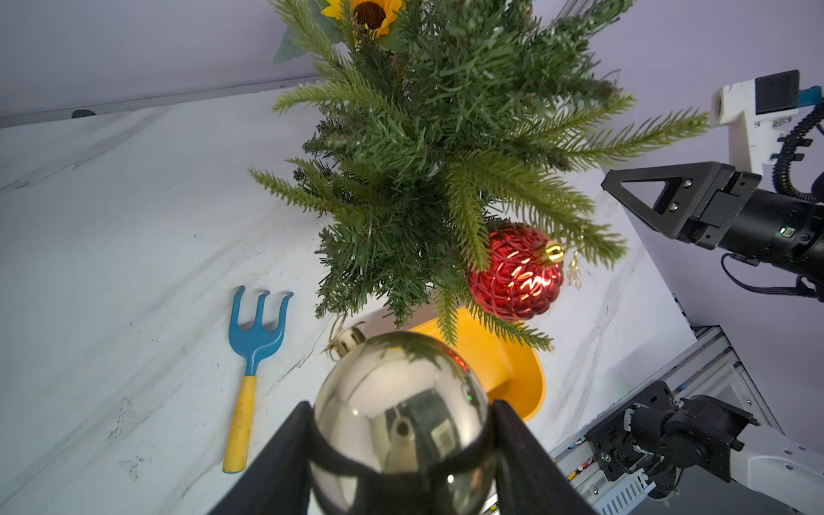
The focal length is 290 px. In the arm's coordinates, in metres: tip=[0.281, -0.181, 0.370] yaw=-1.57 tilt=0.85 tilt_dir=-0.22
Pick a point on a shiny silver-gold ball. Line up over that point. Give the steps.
Shiny silver-gold ball: pixel (401, 404)
Going straight down, the gripper lands at: (406, 417)
Offset right in the picture ≈ -0.008 m
Offset up in the picture ≈ 0.007 m
Picture right, in the arm's axes = (cos(yaw), sin(yaw)) = (cos(-1.57), sin(-1.57)) = (0.001, -1.000)
Picture up, in the arm's axes = (-sin(yaw), cos(yaw)) = (1.000, 0.001)
Move = offset right × picture right + offset up × picture up = -0.008 × (0.001, -1.000) + 0.007 × (1.000, 0.001) = (0.007, 0.008) m
New position = tip + move = (0.281, -0.181) + (0.007, 0.008) = (0.288, -0.173) m
Length of the move = √(0.007² + 0.008²) = 0.011 m
Already lined up (within 0.02 m)? 0.011 < 0.02, so yes
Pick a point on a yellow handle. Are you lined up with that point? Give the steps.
Yellow handle: pixel (244, 410)
Going straight down, the gripper lands at: (406, 417)
Offset right in the picture ≈ -0.127 m
Offset up in the picture ≈ -0.030 m (measured in the arm's xy plane; from this camera angle, the point appears above the landing spot)
Picture right, in the arm's axes = (cos(yaw), sin(yaw)) = (cos(-1.57), sin(-1.57)) = (0.001, -1.000)
Picture up, in the arm's axes = (-sin(yaw), cos(yaw)) = (1.000, 0.001)
Move = offset right × picture right + offset up × picture up = -0.127 × (0.001, -1.000) + (-0.030) × (1.000, 0.001) = (-0.030, 0.127) m
New position = tip + move = (0.281, -0.181) + (-0.030, 0.127) = (0.251, -0.054) m
Length of the move = √((-0.030)² + 0.127²) = 0.130 m
Lined up (within 0.02 m)? 0.130 ≥ 0.02, so no
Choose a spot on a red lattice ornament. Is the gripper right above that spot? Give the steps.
Red lattice ornament: pixel (516, 290)
Going straight down, the gripper lands at: (406, 417)
Offset right in the picture ≈ 0.071 m
Offset up in the picture ≈ 0.052 m
Picture right, in the arm's axes = (cos(yaw), sin(yaw)) = (cos(-1.57), sin(-1.57)) = (0.001, -1.000)
Picture up, in the arm's axes = (-sin(yaw), cos(yaw)) = (1.000, 0.001)
Move = offset right × picture right + offset up × picture up = 0.071 × (0.001, -1.000) + 0.052 × (1.000, 0.001) = (0.052, -0.071) m
New position = tip + move = (0.281, -0.181) + (0.052, -0.071) = (0.333, -0.252) m
Length of the move = √(0.052² + (-0.071)²) = 0.088 m
Lined up (within 0.02 m)? 0.088 ≥ 0.02, so no
